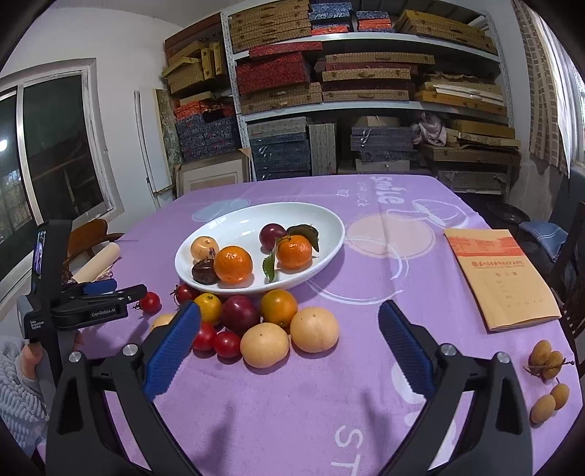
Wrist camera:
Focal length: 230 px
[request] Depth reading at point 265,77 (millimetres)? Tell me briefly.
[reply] Its depth is about 1062 mm.
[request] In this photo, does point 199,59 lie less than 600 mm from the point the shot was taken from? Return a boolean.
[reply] false
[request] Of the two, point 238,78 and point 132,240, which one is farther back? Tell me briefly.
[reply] It's point 238,78.
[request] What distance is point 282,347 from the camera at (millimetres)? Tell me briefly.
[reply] That's 176 mm.
